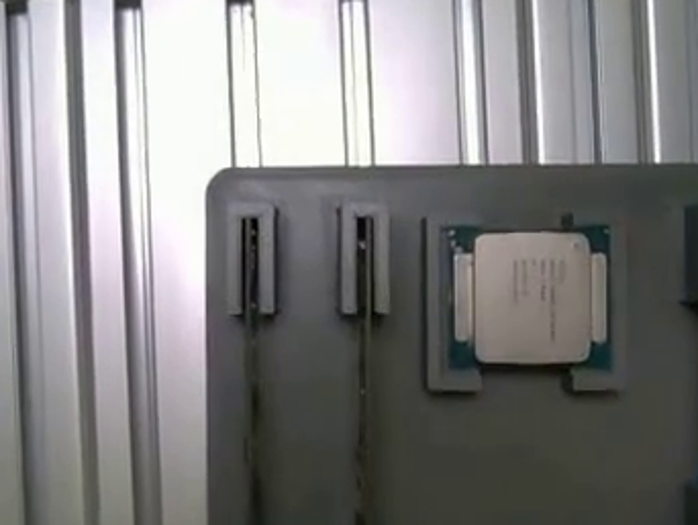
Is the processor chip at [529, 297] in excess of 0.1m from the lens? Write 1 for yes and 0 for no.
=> 1
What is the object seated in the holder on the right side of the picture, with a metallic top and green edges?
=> A computer processor (CPU).
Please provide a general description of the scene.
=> A dark grey fixture with a rounded corner rests on a silvery, ridged metal surface. It holds a square computer processor in a raised holder, and to the left of that are two thin boards standing on edge in narrow slots. The fixture extends beyond the right and bottom edges of the picture.
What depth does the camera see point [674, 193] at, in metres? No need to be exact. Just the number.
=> 0.28
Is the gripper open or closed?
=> No gripper is visible in the photo.
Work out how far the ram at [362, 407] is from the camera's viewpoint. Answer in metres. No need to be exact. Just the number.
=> 0.27
